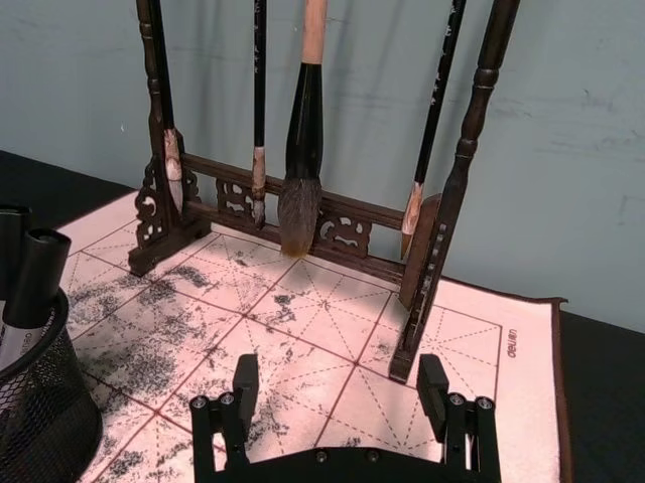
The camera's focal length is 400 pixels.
range to the point at (607, 247):
344 millimeters
the point at (577, 327) camera range:
344 millimeters
the point at (216, 92) depth from viewpoint:
422 millimeters
nearest pick (the point at (20, 130), the point at (559, 449)):
The point at (559, 449)
sensor-to-point at (396, 331) distance:
330 millimeters
camera range to the point at (307, 393):
272 millimeters
the point at (20, 130) to the point at (559, 449) straight line:
722 millimeters
3D distance between the point at (607, 247) and the point at (216, 92):
405 millimeters
